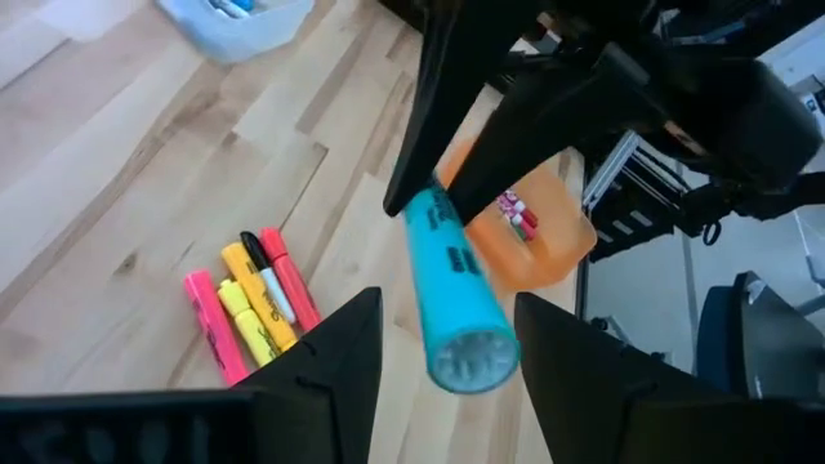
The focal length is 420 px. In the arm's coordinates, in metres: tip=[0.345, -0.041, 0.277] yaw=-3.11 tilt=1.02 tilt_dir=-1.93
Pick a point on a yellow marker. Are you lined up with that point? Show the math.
Yellow marker: pixel (233, 298)
Going straight down, the gripper lands at: (241, 427)
Offset right in the image ≈ -0.028 m
Offset up in the image ≈ 0.088 m
Image right, in the arm's axes = (cos(yaw), sin(yaw)) = (cos(-3.11), sin(-3.11)) = (-1.000, -0.032)
Image up, in the arm's axes = (-sin(yaw), cos(yaw)) = (0.032, -1.000)
Move = offset right · image right + offset up · image up = -0.028 · (-1.000, -0.032) + 0.088 · (0.032, -1.000) = (0.031, -0.087) m
Goal = tip + move = (0.345, -0.041) + (0.031, -0.087) = (0.376, -0.128) m
Length of the move = √(0.031² + (-0.087)²) = 0.092 m
Lined up (within 0.02 m)? 0.092 ≥ 0.02, so no
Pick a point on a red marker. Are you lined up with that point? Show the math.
Red marker: pixel (285, 268)
Going straight down, the gripper lands at: (241, 427)
Offset right in the image ≈ 0.007 m
Offset up in the image ≈ 0.123 m
Image right, in the arm's axes = (cos(yaw), sin(yaw)) = (cos(-3.11), sin(-3.11)) = (-1.000, -0.032)
Image up, in the arm's axes = (-sin(yaw), cos(yaw)) = (0.032, -1.000)
Move = offset right · image right + offset up · image up = 0.007 · (-1.000, -0.032) + 0.123 · (0.032, -1.000) = (-0.003, -0.123) m
Goal = tip + move = (0.345, -0.041) + (-0.003, -0.123) = (0.342, -0.164) m
Length of the move = √((-0.003)² + (-0.123)²) = 0.123 m
Lined up (within 0.02 m)? 0.123 ≥ 0.02, so no
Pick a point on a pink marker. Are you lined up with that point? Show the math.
Pink marker: pixel (201, 294)
Going straight down, the gripper lands at: (241, 427)
Offset right in the image ≈ -0.051 m
Offset up in the image ≈ 0.086 m
Image right, in the arm's axes = (cos(yaw), sin(yaw)) = (cos(-3.11), sin(-3.11)) = (-1.000, -0.032)
Image up, in the arm's axes = (-sin(yaw), cos(yaw)) = (0.032, -1.000)
Move = offset right · image right + offset up · image up = -0.051 · (-1.000, -0.032) + 0.086 · (0.032, -1.000) = (0.054, -0.084) m
Goal = tip + move = (0.345, -0.041) + (0.054, -0.084) = (0.399, -0.125) m
Length of the move = √(0.054² + (-0.084)²) = 0.100 m
Lined up (within 0.02 m)? 0.100 ≥ 0.02, so no
